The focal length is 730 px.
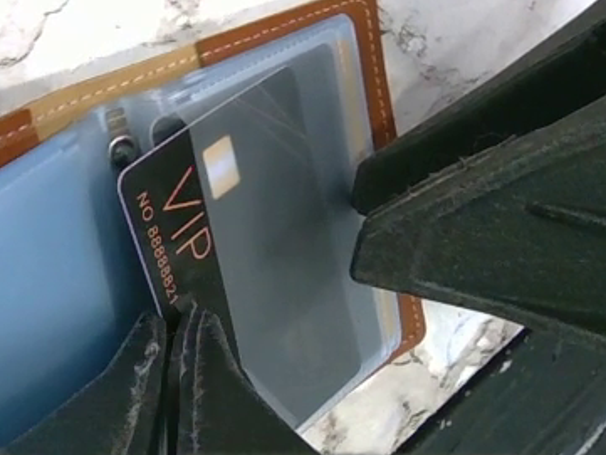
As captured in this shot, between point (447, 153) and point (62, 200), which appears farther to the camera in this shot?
point (447, 153)

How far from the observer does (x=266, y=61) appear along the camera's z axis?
6.29 inches

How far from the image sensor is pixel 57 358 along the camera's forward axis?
0.433 ft

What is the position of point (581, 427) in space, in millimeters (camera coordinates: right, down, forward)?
(109, 80, 302)

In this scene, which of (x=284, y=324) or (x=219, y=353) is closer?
(x=219, y=353)

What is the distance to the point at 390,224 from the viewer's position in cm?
14.4

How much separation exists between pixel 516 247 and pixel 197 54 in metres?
0.076

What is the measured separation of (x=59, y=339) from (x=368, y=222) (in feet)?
0.210

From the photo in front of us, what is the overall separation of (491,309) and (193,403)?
74mm

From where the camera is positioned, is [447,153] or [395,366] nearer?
[447,153]

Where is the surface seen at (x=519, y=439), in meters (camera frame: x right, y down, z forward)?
(0.078, 0.077, 0.275)

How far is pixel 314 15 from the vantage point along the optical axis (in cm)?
17.6

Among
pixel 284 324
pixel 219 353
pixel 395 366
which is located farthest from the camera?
pixel 395 366

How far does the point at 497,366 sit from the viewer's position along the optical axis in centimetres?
26.1

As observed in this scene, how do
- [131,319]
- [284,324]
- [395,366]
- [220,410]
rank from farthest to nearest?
[395,366]
[284,324]
[131,319]
[220,410]

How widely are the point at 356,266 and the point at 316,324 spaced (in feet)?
0.119

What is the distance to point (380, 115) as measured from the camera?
0.195 metres

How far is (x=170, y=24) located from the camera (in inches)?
6.15

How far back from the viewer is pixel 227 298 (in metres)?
0.156

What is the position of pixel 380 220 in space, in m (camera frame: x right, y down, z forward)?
(0.015, -0.001, 0.145)

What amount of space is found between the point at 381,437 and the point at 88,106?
0.447 ft

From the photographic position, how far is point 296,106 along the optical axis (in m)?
0.167
